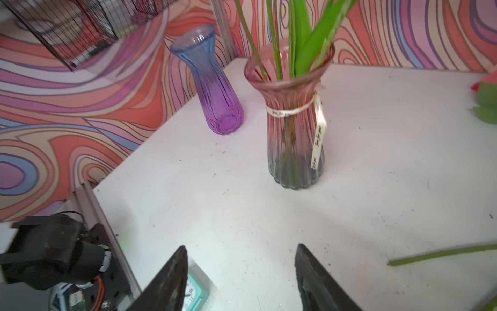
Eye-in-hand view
(1) If the photo is rotated 180 degrees, on which side of the red vase @ <287, 94> does the purple vase @ <194, 47> appear, left or right?
Solution: Right.
(2) If a finger tracing straight across the picture must touch the red vase @ <287, 94> before the purple vase @ <194, 47>, does it start from the right or left?
Solution: Right.
(3) Should the photographer's focus distance for the red vase @ <287, 94> be set farther or nearer compared with that for the purple vase @ <194, 47>?
Solution: Nearer.
